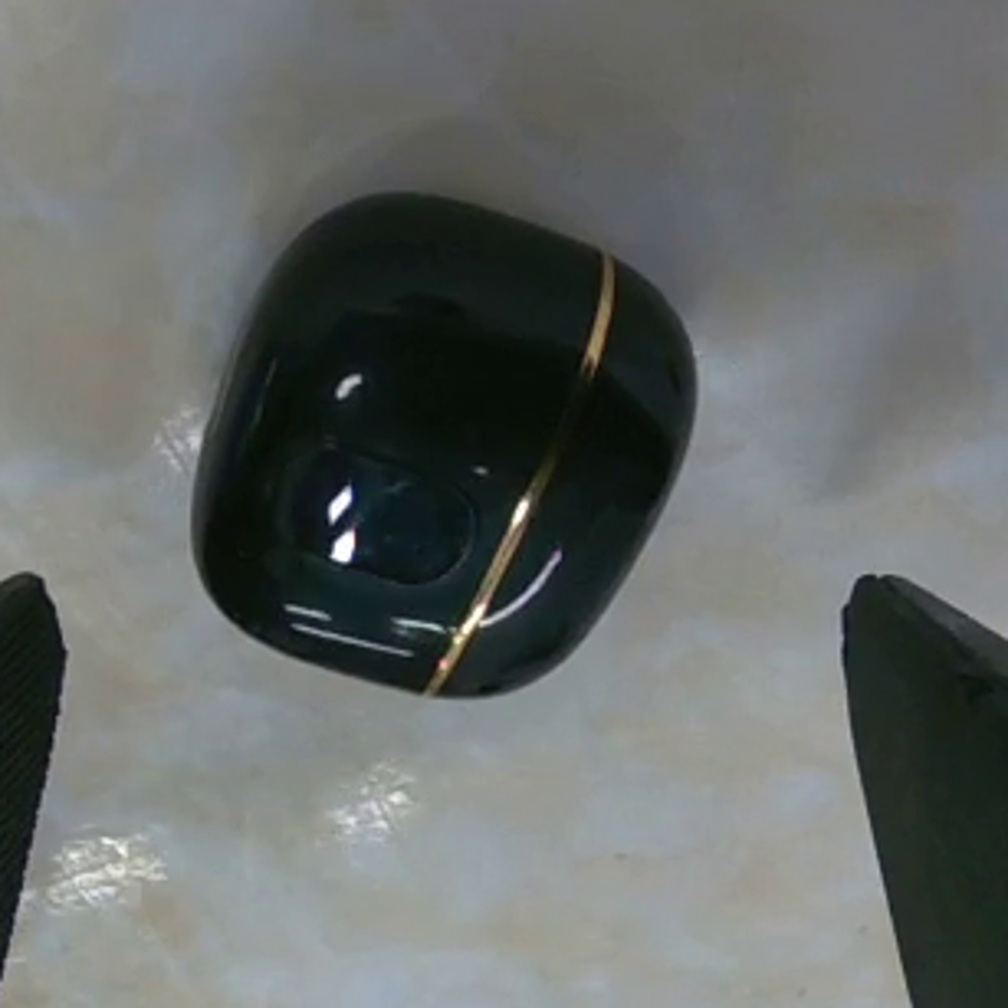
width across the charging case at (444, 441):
4.3 centimetres.
